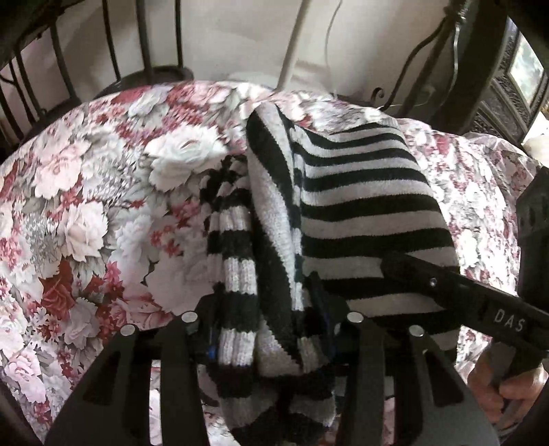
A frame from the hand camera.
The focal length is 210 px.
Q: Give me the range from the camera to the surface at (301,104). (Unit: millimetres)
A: 296mm
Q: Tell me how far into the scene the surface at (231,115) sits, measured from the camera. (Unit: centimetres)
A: 26cm
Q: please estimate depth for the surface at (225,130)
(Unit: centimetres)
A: 25cm
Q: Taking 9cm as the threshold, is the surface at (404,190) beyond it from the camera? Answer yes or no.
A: yes
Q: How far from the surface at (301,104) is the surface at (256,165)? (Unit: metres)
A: 0.26m
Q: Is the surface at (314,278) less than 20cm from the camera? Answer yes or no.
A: yes
